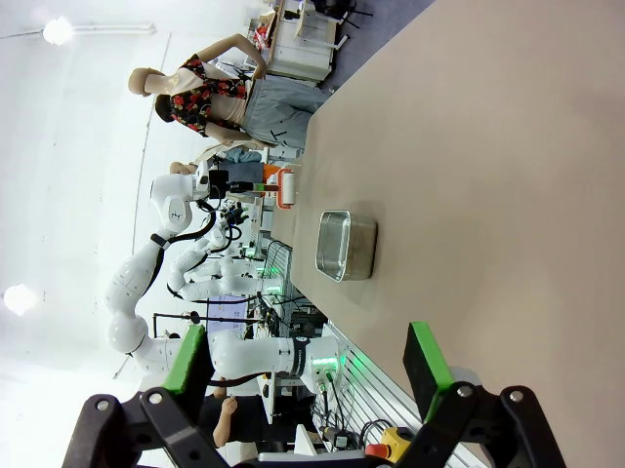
Tell me which of point (x=587, y=370) and point (x=74, y=386) is more distant from the lens.
Point (x=74, y=386)
what's the gap in depth from point (x=491, y=319) to point (x=114, y=242)
Report lengths in m.
4.22 m
What's the front-to-back distance from point (x=393, y=439) to point (x=81, y=290), relative to the camera? Report lengths in m.
3.80 m
Along the viewing direction, how far away is point (x=126, y=225)? Report lengths in m.
4.58 m
What is the direct line distance between point (x=491, y=319) and point (x=126, y=225)? Report lengths in m.
5.13 m
